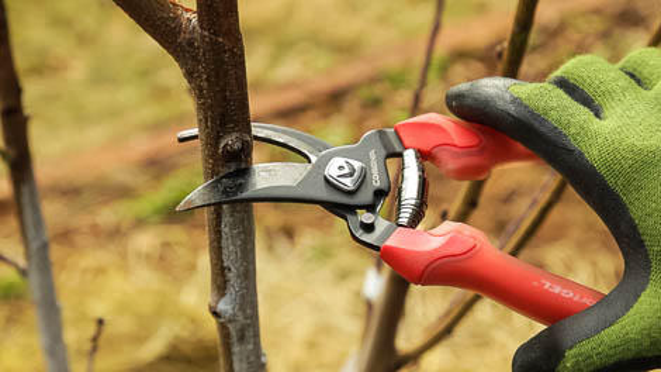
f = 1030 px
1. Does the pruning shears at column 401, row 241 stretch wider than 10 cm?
No.
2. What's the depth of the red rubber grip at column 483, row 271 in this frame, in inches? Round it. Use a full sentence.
Relative to the camera, the red rubber grip at column 483, row 271 sits at a depth of 16 in.
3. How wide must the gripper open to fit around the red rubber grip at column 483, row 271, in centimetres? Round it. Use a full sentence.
The breadth of the red rubber grip at column 483, row 271 is about 2 cm.
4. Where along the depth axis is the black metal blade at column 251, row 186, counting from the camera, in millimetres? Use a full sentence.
The z-distance from the camera to the black metal blade at column 251, row 186 is 378 mm.
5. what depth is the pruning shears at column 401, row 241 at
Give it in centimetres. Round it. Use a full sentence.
From the lens, the pruning shears at column 401, row 241 is about 39 cm away.
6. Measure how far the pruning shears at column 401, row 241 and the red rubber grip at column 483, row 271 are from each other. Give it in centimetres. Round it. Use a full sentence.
The direct distance between the pruning shears at column 401, row 241 and the red rubber grip at column 483, row 271 works out to 3 cm.
